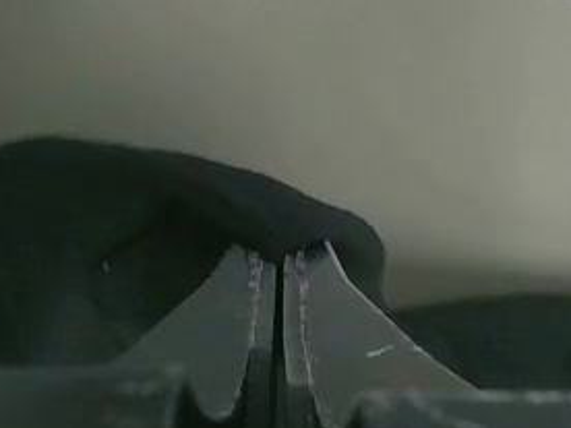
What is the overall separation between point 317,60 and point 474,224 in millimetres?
111

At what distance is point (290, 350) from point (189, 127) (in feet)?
0.865

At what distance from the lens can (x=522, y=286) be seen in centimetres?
40.4

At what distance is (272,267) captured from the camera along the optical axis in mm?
115

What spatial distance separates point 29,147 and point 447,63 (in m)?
0.199

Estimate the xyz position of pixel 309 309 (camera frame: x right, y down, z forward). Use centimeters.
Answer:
(0.3, 1.1, 9.9)

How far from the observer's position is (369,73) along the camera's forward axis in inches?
14.71

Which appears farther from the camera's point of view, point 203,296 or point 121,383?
point 203,296

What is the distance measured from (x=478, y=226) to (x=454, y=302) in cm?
3.9

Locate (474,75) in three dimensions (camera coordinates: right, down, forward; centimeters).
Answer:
(9.3, -6.9, 39.4)

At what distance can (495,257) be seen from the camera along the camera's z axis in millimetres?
398

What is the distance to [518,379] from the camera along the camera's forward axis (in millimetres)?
396

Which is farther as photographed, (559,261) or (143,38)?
(559,261)

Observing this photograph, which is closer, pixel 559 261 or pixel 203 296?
pixel 203 296

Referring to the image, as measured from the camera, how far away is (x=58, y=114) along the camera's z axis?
32.4 cm

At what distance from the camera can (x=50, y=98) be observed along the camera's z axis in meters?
0.323

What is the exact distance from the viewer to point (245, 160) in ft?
1.158
